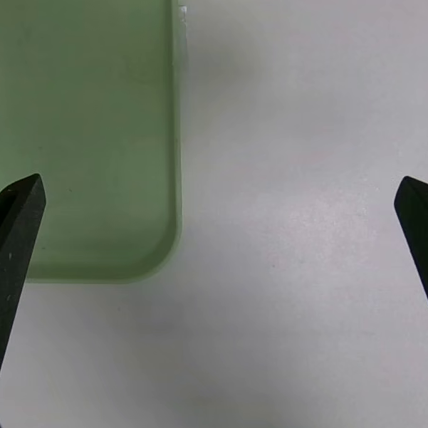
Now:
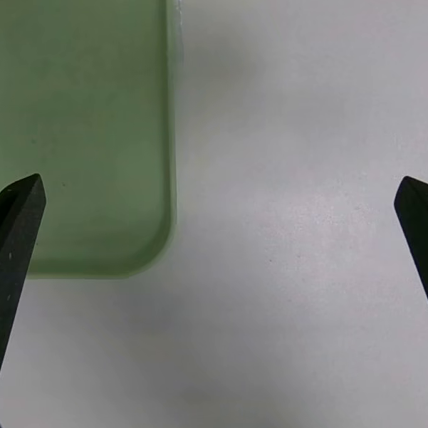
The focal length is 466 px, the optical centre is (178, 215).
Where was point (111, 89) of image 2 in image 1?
[116, 96]
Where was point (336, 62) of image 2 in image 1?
[339, 70]
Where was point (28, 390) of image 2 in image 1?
[33, 393]
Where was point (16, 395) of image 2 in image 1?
[19, 397]
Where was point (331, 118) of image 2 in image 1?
[334, 125]
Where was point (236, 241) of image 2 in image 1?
[239, 246]
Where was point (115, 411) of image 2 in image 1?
[119, 414]
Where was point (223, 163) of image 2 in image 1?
[226, 169]
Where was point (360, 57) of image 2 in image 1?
[363, 65]
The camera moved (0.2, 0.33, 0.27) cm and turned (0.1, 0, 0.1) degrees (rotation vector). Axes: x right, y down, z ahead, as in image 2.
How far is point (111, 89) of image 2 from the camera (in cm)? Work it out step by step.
Same point in image 1: (116, 96)
Lens distortion: small
Without the rotation = (116, 96) rotated by (-0.1, 0, -0.1) degrees = (116, 97)
Disparity in y = 97 - 89 = 8 px, too small to triangulate
Depth by eye: about 23.8 cm
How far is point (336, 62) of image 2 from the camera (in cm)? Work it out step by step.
Same point in image 1: (339, 70)
Lens distortion: small
Without the rotation = (339, 70) rotated by (-0.1, 0, -0.1) degrees = (339, 71)
Disparity in y = 71 - 62 = 9 px, too small to triangulate
Depth by eye: about 23.3 cm
